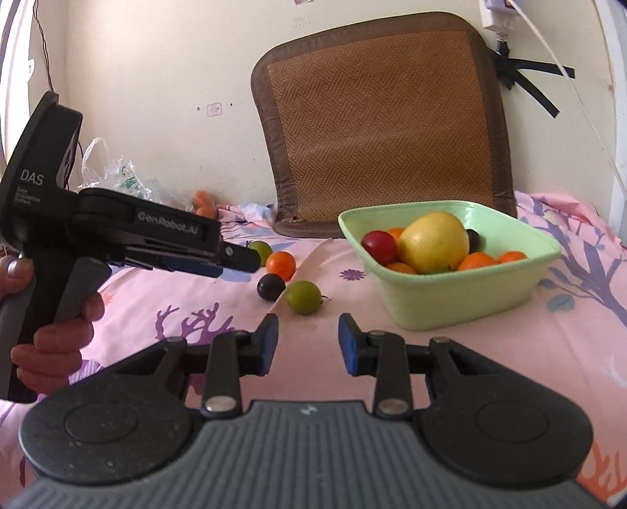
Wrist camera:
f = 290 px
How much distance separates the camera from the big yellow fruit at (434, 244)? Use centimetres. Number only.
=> 21.0
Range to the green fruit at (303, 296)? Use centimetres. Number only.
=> 22.0
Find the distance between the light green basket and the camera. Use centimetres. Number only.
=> 17.1
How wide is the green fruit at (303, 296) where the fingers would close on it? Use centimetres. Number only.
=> 2.8
